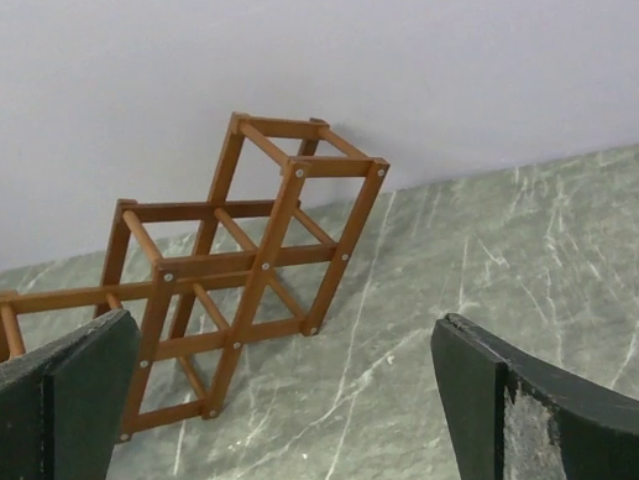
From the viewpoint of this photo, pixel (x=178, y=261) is 49.2 centimeters away.
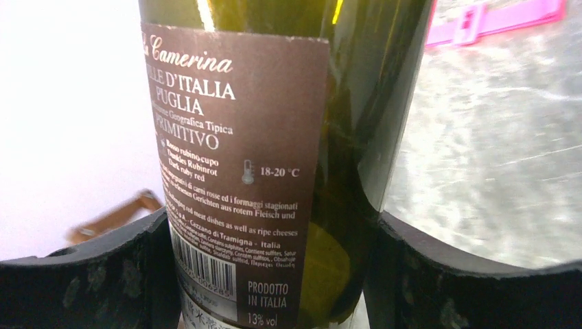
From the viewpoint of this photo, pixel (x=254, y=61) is 5.1 centimeters away.
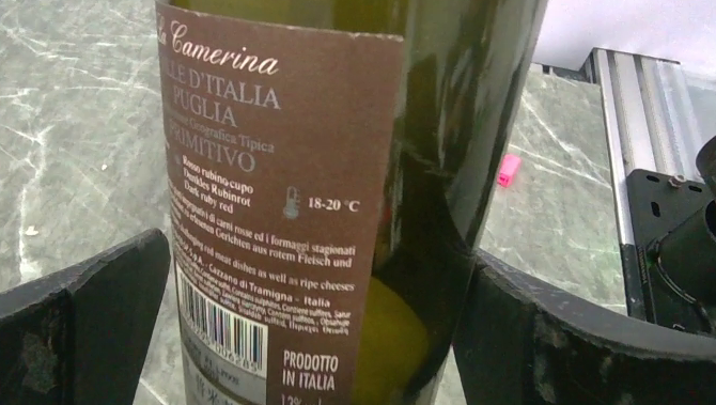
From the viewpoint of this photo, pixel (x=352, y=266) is 7.7 centimeters away.
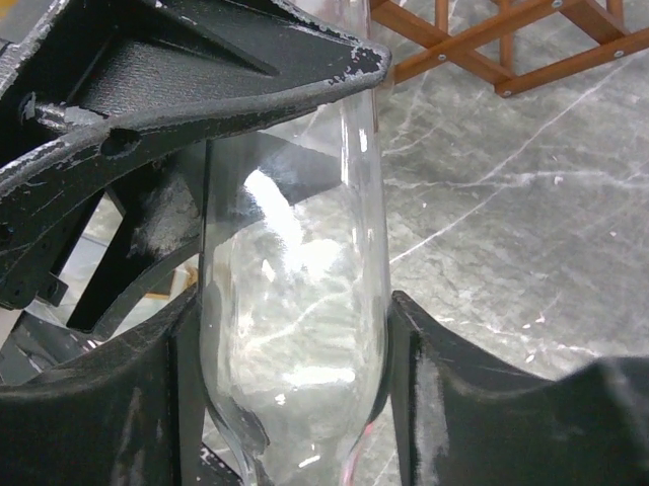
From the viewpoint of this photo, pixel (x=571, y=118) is 47.1 centimeters away.
